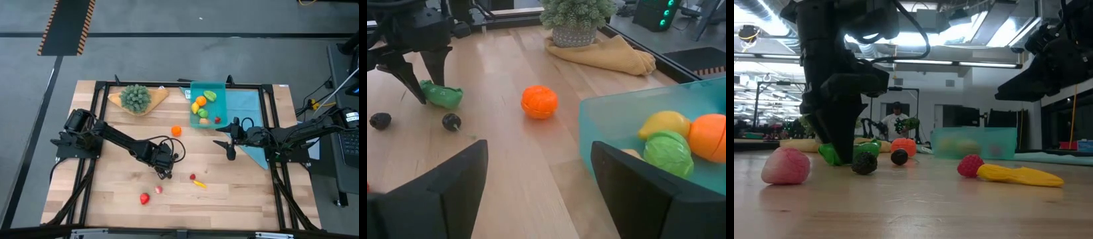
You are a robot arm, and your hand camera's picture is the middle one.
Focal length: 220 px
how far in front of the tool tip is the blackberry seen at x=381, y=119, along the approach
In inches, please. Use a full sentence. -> The axial distance from the jaws to the blackberry seen at x=381, y=119 is 7.1 in.
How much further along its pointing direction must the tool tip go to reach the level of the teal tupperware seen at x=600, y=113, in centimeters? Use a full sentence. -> In the pointing direction, the distance still to close between the jaws and the teal tupperware seen at x=600, y=113 is 14.4 cm.
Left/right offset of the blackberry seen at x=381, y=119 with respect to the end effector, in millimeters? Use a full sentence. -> Seen from the wrist camera, the blackberry seen at x=381, y=119 is offset from the fingertips by 203 mm to the left.
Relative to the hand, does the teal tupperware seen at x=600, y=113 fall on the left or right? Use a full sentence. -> Measured against the claw, the teal tupperware seen at x=600, y=113 lies right.
